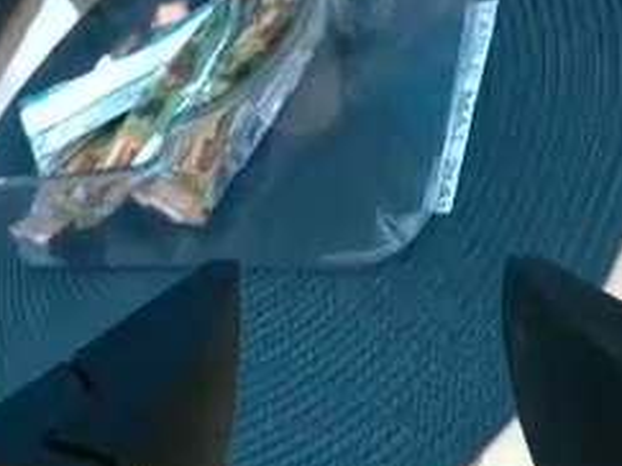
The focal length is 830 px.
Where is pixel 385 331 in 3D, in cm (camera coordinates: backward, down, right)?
(-27.7, 3.2, 2.4)

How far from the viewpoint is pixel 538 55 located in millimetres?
302

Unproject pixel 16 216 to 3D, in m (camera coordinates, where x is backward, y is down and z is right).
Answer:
(-0.394, -0.008, -0.140)

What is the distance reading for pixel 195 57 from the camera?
1.189ft

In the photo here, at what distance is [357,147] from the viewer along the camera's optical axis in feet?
1.067

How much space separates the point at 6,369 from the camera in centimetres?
36.7

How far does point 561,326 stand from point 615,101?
209mm

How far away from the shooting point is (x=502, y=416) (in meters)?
0.243

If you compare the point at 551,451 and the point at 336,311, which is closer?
the point at 551,451

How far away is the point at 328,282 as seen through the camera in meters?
0.299

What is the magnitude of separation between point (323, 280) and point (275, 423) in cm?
5.3

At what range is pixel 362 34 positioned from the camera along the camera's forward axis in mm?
357

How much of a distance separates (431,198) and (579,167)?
0.170ft

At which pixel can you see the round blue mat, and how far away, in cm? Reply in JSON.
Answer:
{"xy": [502, 124], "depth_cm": 29.5}

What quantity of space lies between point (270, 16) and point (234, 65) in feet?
0.087

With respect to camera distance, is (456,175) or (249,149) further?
(249,149)

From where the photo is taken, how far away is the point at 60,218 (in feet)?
1.197

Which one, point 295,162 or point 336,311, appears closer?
point 336,311
